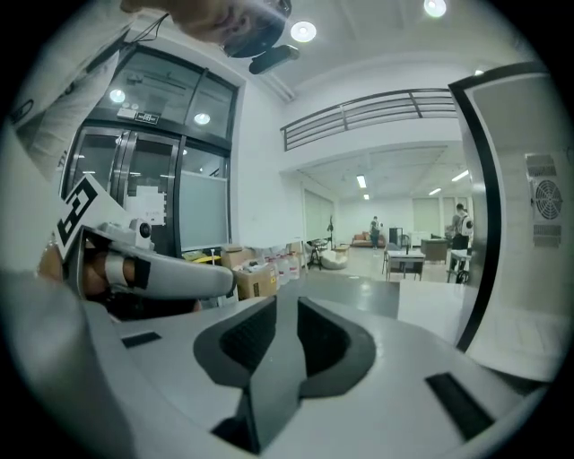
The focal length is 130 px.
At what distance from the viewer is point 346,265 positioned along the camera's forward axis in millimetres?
3894

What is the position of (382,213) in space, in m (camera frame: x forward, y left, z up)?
(5.834, -4.599, 0.849)

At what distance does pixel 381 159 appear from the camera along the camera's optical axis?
8.501 ft

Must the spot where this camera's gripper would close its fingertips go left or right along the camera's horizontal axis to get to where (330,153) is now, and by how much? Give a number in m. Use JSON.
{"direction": "right", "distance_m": 0.816}

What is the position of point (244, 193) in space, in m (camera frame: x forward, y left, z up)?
(2.319, 0.801, 0.684)

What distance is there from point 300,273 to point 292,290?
0.735m

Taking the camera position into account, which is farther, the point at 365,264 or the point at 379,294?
the point at 365,264

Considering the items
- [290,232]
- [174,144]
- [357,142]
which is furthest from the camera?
[290,232]

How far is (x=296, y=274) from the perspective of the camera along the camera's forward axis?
2.576 meters

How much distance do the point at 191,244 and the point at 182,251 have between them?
0.179m

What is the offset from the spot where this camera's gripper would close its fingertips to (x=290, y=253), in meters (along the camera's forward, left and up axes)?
(2.505, -0.032, -0.382)

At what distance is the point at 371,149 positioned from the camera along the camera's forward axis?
77.54 inches

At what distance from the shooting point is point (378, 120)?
1.904 meters

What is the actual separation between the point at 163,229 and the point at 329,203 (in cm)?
618.3

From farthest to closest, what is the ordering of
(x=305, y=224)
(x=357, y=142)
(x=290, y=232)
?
(x=305, y=224) → (x=290, y=232) → (x=357, y=142)

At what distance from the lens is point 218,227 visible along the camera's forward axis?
223.8cm

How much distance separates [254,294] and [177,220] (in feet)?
4.972

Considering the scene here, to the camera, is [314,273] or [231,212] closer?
[231,212]

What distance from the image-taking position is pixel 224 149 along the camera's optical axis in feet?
7.158

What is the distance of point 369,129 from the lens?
1883 millimetres

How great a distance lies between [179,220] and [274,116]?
11.039 feet

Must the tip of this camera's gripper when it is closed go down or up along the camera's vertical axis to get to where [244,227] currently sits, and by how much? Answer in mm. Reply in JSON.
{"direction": "up", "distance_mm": 121}

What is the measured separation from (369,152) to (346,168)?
1.275 meters

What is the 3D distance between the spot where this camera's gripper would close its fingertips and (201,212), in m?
2.396

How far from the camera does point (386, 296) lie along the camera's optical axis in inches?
61.91

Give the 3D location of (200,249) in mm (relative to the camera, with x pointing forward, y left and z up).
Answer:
(1981, 1455, -307)

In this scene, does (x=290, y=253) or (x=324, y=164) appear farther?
(x=324, y=164)
